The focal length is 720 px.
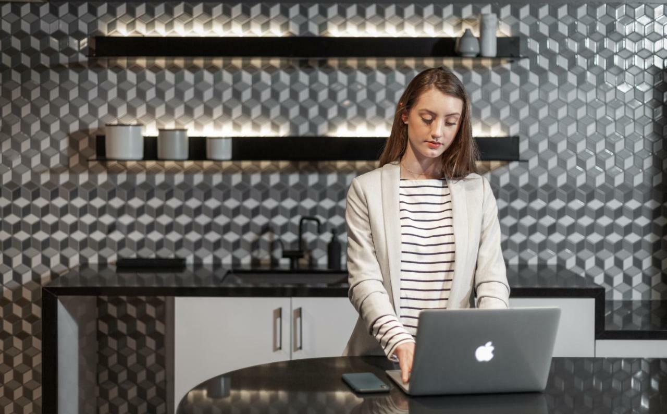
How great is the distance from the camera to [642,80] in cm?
380

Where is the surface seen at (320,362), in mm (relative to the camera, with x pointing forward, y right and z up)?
(1884, -34, -408)

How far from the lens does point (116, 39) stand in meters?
3.67

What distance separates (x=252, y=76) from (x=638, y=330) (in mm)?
2254

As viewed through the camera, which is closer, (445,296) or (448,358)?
(448,358)

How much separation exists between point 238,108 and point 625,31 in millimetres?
2081

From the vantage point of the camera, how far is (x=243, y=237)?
3881 mm

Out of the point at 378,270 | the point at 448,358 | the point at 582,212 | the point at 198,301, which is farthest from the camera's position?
the point at 582,212

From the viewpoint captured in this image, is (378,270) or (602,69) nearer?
(378,270)

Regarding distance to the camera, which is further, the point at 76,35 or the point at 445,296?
the point at 76,35

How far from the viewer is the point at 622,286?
12.7 ft

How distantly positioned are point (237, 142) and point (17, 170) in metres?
1.20

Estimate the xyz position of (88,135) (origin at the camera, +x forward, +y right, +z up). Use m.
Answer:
(3.82, -1.30, 0.38)

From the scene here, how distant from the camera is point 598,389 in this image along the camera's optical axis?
1688mm

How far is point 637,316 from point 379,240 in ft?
6.66

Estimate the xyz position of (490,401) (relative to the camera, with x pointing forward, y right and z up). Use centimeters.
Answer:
(155, 34, -42)

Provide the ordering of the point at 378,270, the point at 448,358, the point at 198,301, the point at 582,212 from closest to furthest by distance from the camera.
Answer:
the point at 448,358, the point at 378,270, the point at 198,301, the point at 582,212

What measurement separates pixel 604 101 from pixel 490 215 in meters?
2.08

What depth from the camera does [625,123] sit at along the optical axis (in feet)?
12.5

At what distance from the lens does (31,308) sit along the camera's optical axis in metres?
3.87

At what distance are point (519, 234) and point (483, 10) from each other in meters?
1.21

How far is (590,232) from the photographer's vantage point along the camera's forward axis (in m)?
3.86

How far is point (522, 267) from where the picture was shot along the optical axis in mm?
3787
